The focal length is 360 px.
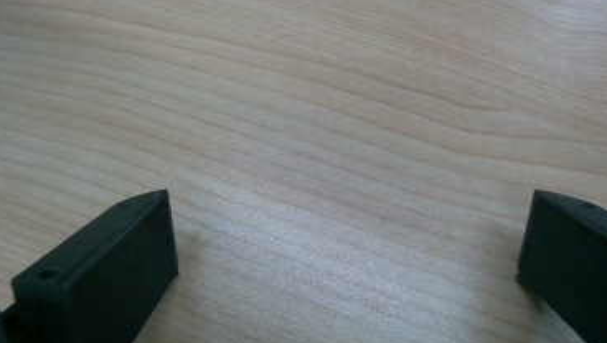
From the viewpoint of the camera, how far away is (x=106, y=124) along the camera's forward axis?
123 millimetres

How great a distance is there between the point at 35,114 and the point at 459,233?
0.144 m

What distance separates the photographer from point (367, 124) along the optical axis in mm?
120

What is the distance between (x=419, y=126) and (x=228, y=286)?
7.8 cm

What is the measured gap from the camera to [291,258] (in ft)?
0.330

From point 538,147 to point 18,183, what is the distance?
0.166m

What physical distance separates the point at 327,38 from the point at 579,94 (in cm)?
9.3

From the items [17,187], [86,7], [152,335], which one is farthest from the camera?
[86,7]

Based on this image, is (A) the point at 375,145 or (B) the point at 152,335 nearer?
(B) the point at 152,335

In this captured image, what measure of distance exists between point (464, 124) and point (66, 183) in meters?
0.129

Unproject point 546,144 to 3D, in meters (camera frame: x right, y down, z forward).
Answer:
(0.080, -0.009, 0.115)

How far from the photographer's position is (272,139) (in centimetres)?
11.8

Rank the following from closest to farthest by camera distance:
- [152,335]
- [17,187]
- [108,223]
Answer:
1. [108,223]
2. [152,335]
3. [17,187]

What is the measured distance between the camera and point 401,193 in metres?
0.109

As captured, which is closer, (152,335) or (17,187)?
(152,335)

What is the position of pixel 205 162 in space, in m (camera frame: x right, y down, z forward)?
(-0.031, -0.003, 0.115)

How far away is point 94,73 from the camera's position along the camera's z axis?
134mm

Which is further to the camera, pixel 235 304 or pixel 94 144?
pixel 94 144

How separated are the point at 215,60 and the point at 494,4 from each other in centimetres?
11.5

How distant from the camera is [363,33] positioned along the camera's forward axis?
13.9 cm

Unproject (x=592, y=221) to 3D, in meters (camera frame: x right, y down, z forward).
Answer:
(0.058, 0.010, 0.069)

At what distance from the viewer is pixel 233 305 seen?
0.312ft

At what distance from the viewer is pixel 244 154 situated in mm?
116
